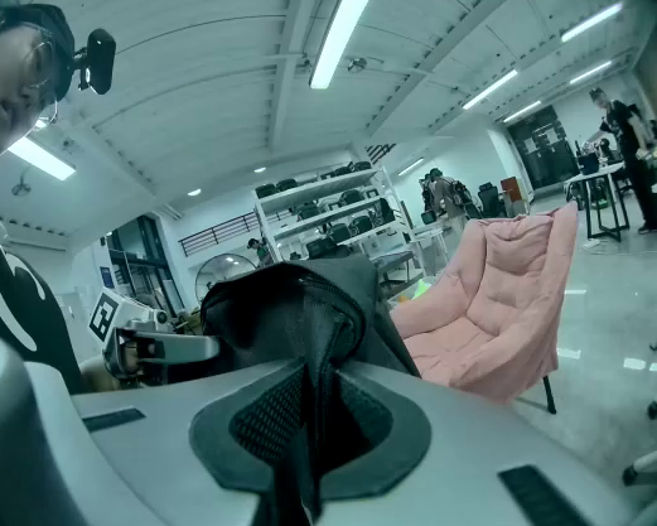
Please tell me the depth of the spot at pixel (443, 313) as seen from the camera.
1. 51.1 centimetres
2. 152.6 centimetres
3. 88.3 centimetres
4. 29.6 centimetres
3. 88.3 centimetres
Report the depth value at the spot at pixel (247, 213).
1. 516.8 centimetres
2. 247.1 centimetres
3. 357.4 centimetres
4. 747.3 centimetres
1. 516.8 centimetres
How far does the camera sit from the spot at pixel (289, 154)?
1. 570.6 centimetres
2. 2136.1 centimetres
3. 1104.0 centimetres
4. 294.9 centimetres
4. 294.9 centimetres
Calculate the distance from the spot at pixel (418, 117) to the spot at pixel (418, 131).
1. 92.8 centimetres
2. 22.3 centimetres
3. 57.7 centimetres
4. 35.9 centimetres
3. 57.7 centimetres
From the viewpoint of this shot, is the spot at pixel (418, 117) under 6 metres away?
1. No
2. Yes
2. Yes
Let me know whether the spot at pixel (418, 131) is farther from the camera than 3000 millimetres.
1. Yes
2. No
1. Yes
